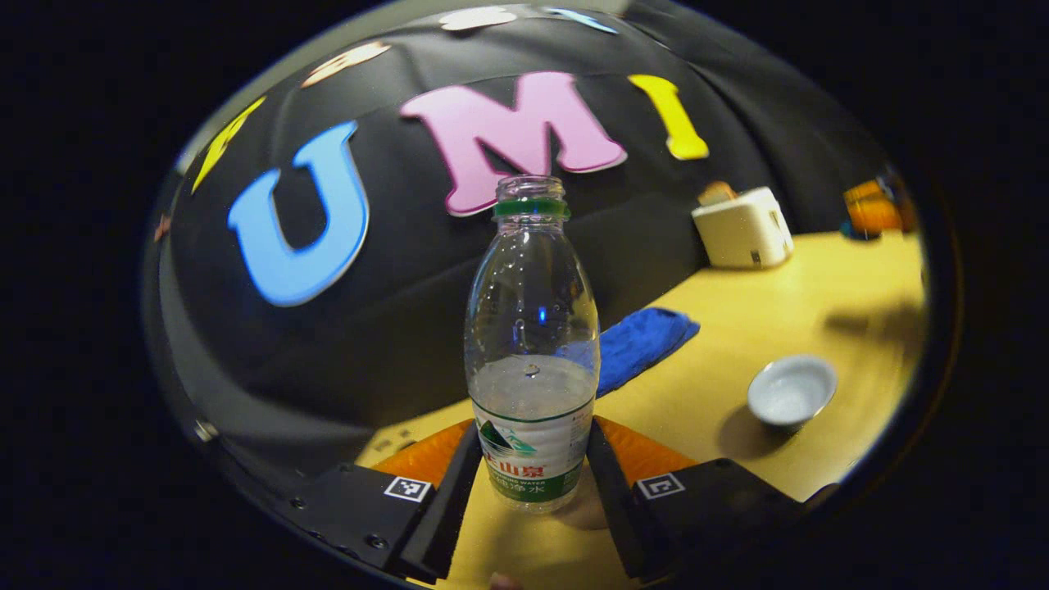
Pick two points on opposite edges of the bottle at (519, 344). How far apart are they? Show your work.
Real size ≈ 5.5 cm
Endpoints: (465, 344), (598, 344)
Size in pixels = 598 - 465 = 133 px
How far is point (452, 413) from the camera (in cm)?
40.8
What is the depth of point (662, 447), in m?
0.092
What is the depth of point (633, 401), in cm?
25.7
